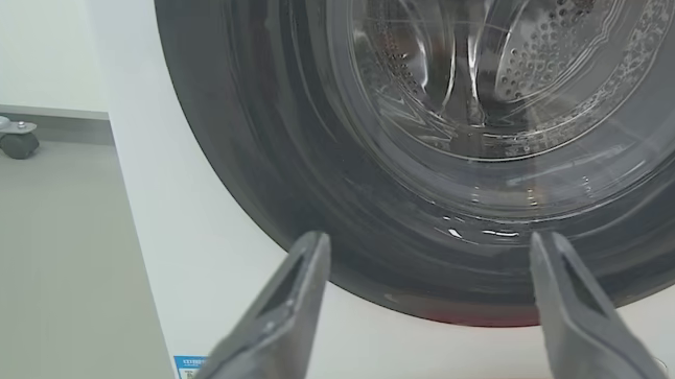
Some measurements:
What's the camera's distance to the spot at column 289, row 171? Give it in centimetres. 40.4cm
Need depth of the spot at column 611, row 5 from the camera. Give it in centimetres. 37.4cm
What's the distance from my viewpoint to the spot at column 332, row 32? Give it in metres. 0.370m
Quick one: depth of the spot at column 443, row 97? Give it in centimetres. 42.5cm
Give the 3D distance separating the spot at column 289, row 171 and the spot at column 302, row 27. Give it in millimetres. 106mm
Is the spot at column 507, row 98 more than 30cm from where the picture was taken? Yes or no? Yes
